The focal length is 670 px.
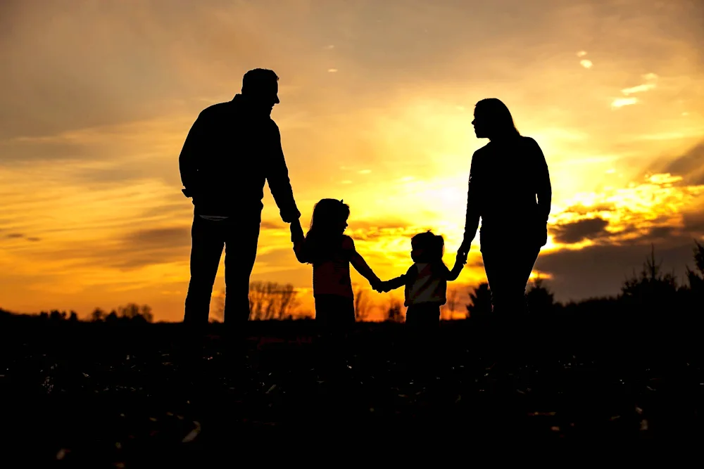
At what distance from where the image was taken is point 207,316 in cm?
695

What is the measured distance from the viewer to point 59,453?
4.17 metres

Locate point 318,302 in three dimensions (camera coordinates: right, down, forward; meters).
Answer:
(-0.38, 0.78, 7.67)

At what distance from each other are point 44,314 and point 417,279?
38.2 ft

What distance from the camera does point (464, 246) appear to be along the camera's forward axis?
26.1 ft

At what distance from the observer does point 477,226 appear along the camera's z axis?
24.9 ft

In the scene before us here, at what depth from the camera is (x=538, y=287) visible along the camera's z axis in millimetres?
43875

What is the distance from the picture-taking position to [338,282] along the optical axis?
7.70 m

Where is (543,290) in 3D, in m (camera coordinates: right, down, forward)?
(12.44, 3.62, 43.50)

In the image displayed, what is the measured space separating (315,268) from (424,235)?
1.69 meters

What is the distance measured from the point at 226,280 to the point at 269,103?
196 cm

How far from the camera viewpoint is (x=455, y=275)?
8.41m

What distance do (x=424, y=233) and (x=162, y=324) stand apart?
8.93 m

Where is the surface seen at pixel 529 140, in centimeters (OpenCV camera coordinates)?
(192, -102, 723)

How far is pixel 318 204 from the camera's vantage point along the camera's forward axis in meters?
7.71

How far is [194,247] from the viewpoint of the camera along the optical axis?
22.8ft

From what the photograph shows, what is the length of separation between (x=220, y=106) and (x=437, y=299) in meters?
3.55
